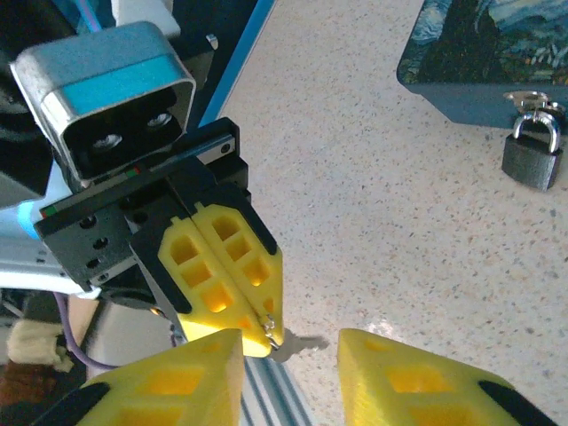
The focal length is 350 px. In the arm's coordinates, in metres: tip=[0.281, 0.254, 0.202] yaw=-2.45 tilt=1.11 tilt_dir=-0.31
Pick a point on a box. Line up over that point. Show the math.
Box: pixel (484, 53)
Where the gripper would land: (520, 351)
Gap right in the picture ~ 0.042 m, after correcting for the viewing angle (in raw pixels, the point is left of the landing spot)
Gap up in the picture ~ 0.156 m
Picture right, in the arm's axes = (cos(yaw), sin(yaw)) = (cos(-2.45), sin(-2.45)) = (-0.770, -0.638)
Picture up, in the arm's axes = (-sin(yaw), cos(yaw)) = (0.638, -0.770)
Move = gap right * picture right + gap up * picture up = 0.042 * (-0.770, -0.638) + 0.156 * (0.638, -0.770) = (0.067, -0.147) m
Goal = tip + move = (0.281, 0.254) + (0.067, -0.147) = (0.348, 0.107) m
Length of the move = sqrt(0.067**2 + (-0.147)**2) = 0.162 m
Lined up before moving (within 0.02 m)? 0.162 >= 0.02, so no
